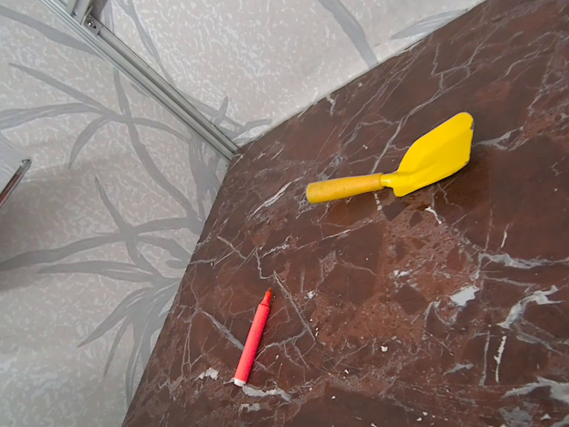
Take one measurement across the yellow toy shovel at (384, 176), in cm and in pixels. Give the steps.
Actual span: about 15.6 cm
Edge pixels: (337, 199), (472, 136)
Span in pixels = sqrt((472 - 337)^2 + (199 - 136)^2) = 149 px
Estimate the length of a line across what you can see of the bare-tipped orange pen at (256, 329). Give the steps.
Actual span: about 12.2 cm
Edge pixels: (238, 385), (270, 289)
Span in pixels = sqrt((270 - 238)^2 + (385 - 289)^2) = 101 px
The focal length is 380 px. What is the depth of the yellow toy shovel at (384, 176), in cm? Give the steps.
Distance from the camera = focal length * actual span / span in pixels = 380 * 15.6 / 149 = 39.8 cm
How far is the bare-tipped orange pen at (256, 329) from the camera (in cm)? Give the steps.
Distance from the camera = focal length * actual span / span in pixels = 380 * 12.2 / 101 = 45.9 cm
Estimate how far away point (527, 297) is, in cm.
27.2
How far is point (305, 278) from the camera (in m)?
0.471
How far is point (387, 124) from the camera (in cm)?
48.7
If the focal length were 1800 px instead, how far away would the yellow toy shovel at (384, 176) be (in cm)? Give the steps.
Distance from the camera = focal length * actual span / span in pixels = 1800 * 15.6 / 149 = 188.5 cm
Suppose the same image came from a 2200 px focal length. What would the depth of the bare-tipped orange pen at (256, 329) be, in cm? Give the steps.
Distance from the camera = focal length * actual span / span in pixels = 2200 * 12.2 / 101 = 265.7 cm
